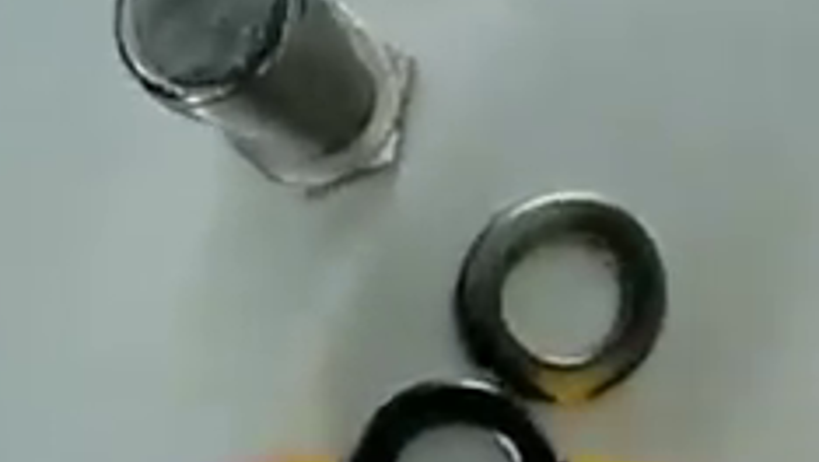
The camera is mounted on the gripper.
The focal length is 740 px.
**After a pan to centre the washer seen at (568,215) that goes twice as far as needed, on which side of centre does the washer seen at (568,215) end up, right or left?**
left

**To focus on the short metal cylinder seen at (232,36) instead of the washer seen at (568,215), should a photographer set the lens nearer or farther?**
nearer

**If the washer seen at (568,215) slid into the short metal cylinder seen at (232,36), which way would the short metal cylinder seen at (232,36) get knocked from the camera's view, left or right?**
left

